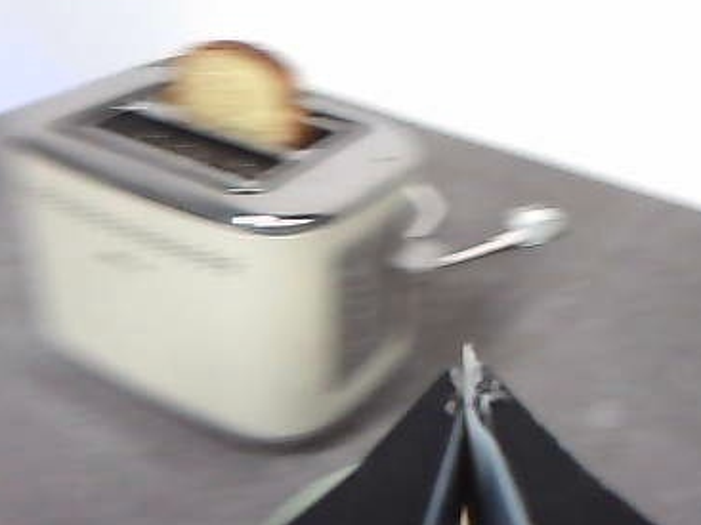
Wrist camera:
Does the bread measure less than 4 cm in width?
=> No
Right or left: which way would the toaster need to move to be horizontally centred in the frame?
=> Right
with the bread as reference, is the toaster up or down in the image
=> Down
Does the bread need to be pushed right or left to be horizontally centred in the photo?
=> Right
